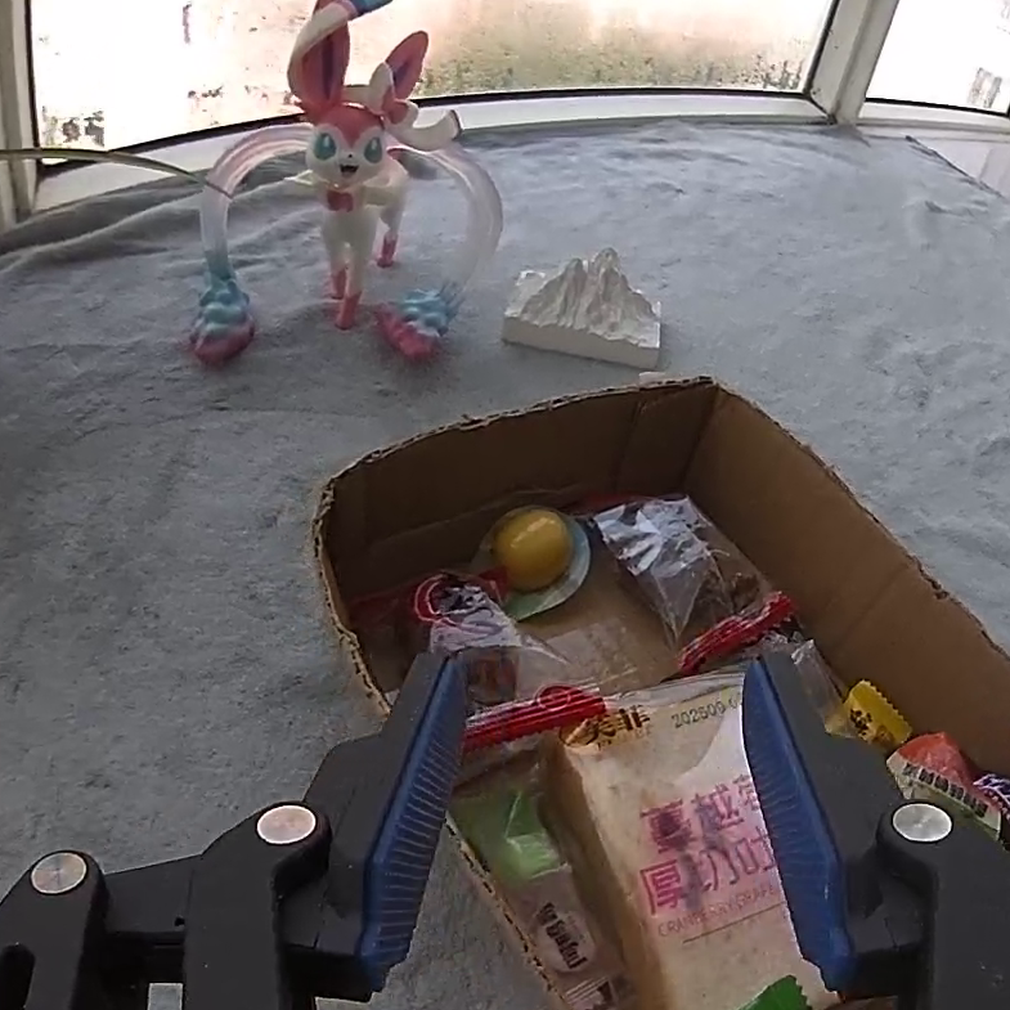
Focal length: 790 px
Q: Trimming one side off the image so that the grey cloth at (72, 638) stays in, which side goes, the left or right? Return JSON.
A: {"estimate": "right"}
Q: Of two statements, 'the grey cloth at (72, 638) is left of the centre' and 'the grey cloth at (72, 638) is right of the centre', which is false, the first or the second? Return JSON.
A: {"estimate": "the second"}
